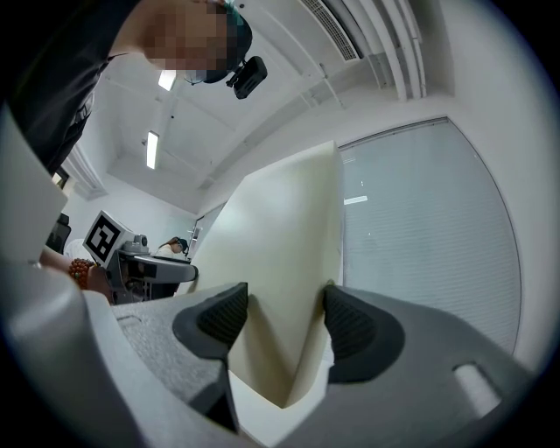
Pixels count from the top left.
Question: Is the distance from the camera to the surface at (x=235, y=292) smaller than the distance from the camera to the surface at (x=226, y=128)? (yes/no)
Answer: yes

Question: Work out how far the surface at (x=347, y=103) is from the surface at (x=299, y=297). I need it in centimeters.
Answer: 208.1 cm

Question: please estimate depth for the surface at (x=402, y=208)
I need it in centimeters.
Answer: 62.6 cm

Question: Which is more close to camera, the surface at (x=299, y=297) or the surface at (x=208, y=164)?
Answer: the surface at (x=299, y=297)

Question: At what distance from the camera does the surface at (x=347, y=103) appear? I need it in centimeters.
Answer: 124.3 cm

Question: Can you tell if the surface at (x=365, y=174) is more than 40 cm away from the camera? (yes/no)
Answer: yes

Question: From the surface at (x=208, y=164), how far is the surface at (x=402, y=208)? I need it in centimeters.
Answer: 367.5 cm

